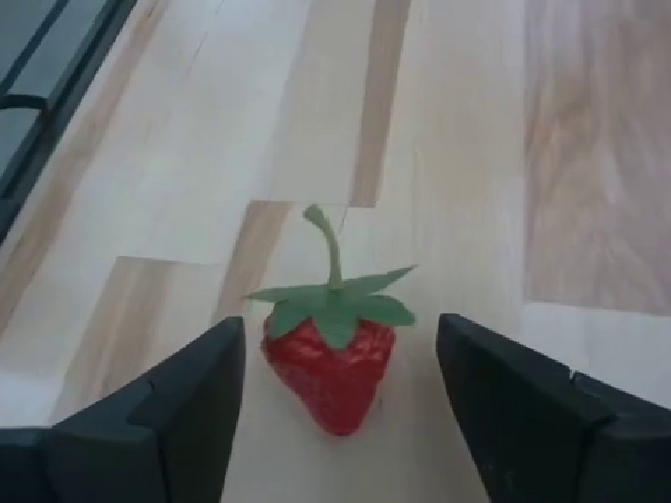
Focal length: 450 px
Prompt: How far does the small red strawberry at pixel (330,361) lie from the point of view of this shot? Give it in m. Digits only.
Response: 0.094

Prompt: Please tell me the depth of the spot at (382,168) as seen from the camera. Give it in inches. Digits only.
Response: 6.1

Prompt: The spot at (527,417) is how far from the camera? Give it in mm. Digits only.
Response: 73

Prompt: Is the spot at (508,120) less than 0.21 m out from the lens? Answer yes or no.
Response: yes

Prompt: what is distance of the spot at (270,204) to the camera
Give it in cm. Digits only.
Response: 15.4

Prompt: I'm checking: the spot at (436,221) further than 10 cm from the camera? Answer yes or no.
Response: yes

